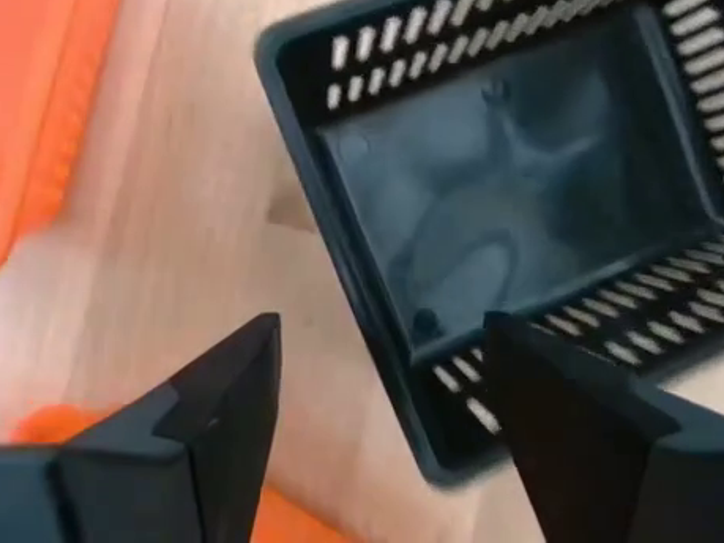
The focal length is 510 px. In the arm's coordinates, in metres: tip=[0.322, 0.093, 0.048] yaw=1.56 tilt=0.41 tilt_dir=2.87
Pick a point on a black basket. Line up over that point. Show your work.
Black basket: pixel (541, 182)
Where the gripper would land: (347, 323)
Offset right in the picture ≈ 0.067 m
Offset up in the picture ≈ 0.049 m
Picture right, in the arm's axes = (cos(yaw), sin(yaw)) = (cos(1.56), sin(1.56)) = (0.011, 1.000)
Picture up, in the arm's axes = (-sin(yaw), cos(yaw)) = (-1.000, 0.011)
Move = offset right * picture right + offset up * picture up = 0.067 * (0.011, 1.000) + 0.049 * (-1.000, 0.011) = (-0.048, 0.068) m
Target = tip + move = (0.322, 0.093) + (-0.048, 0.068) = (0.274, 0.161) m
Length of the move = sqrt((-0.048)^2 + 0.068^2) = 0.083 m
Lined up before moving (within 0.02 m)? 0.083 >= 0.02, so no
